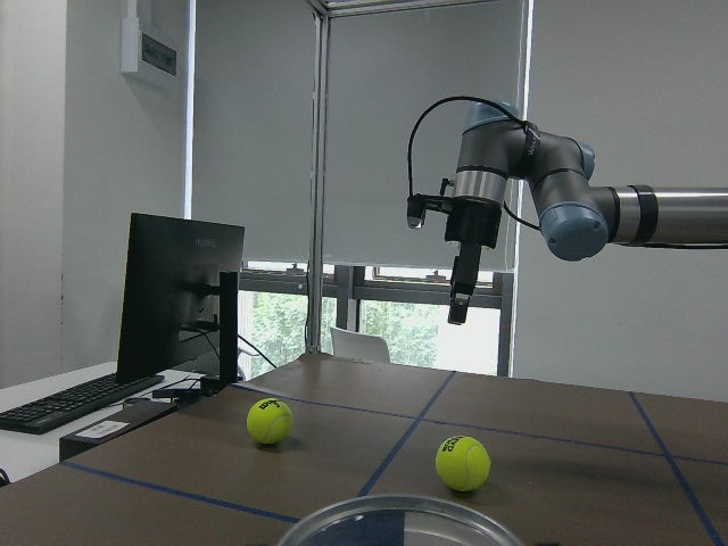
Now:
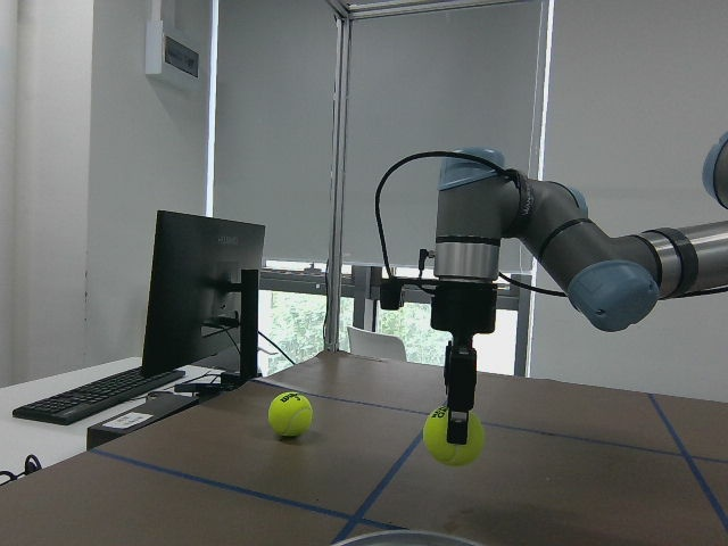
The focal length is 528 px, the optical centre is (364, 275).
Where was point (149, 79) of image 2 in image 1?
[125, 77]
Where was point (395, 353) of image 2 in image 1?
[378, 353]
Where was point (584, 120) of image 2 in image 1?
[564, 118]
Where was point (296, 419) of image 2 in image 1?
[275, 426]
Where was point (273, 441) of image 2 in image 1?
[252, 450]
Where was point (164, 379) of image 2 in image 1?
[142, 384]
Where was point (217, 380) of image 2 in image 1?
[197, 385]
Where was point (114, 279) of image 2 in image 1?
[91, 281]
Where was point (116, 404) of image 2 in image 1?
[92, 411]
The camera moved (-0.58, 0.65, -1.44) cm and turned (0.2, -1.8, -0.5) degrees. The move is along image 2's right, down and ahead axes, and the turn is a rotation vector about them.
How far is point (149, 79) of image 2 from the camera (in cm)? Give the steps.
Match in image 1: (125, 77)
Lens distortion: small
Corrected for the turn = (125, 77) rotated by (-0.2, 1.8, 0.5) degrees = (147, 80)
Parallax in x = 147 − 149 = -2 px, too small to triangulate
Depth ≈ 232.4 cm
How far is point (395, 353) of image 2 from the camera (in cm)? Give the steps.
Match in image 1: (378, 353)
Lens distortion: small
Corrected for the turn = (378, 353) rotated by (-0.2, 1.8, 0.5) degrees = (394, 355)
Parallax in y = 355 − 353 = 2 px, too small to triangulate
Depth ≈ 212.4 cm
